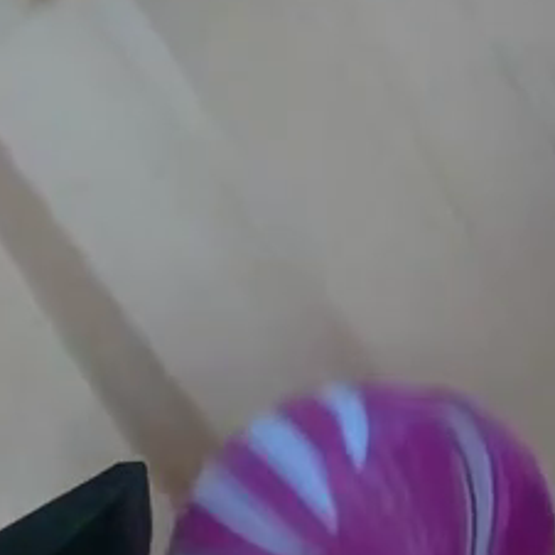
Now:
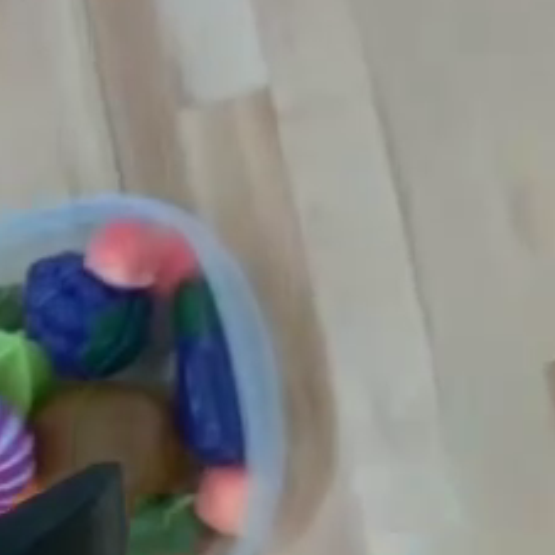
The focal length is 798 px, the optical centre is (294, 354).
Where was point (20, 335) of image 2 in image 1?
out of view
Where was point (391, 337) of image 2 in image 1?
out of view
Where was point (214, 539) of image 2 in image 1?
out of view
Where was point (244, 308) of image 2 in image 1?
out of view
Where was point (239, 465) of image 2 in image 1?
out of view
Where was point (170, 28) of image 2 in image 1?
out of view
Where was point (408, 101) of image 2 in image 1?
out of view
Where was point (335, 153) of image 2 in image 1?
out of view
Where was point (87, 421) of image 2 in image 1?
out of view
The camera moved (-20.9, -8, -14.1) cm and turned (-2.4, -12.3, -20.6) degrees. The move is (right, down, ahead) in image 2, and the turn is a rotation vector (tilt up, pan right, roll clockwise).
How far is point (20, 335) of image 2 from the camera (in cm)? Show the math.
In image 1: out of view, so can't triangulate
Depth by eye ≈ 31.8 cm
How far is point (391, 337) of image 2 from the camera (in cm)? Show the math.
In image 1: out of view, so can't triangulate
Depth by eye ≈ 33.4 cm
